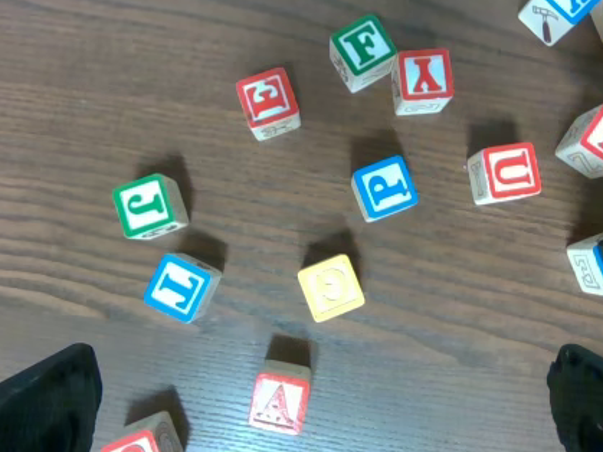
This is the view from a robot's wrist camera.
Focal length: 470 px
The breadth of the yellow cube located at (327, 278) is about 0.030 m.
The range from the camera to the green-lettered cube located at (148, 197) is 0.266 m.
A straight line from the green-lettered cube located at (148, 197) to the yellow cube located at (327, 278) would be 0.111 m long.
